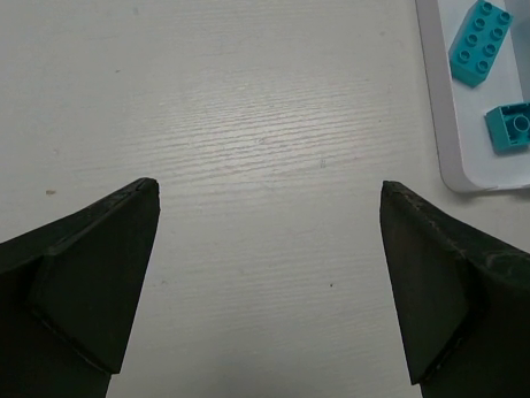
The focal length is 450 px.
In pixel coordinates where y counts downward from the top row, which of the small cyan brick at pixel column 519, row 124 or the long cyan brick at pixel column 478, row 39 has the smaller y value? the long cyan brick
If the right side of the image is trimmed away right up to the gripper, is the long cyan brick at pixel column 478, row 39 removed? yes
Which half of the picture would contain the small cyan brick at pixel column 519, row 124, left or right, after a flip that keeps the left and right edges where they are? right
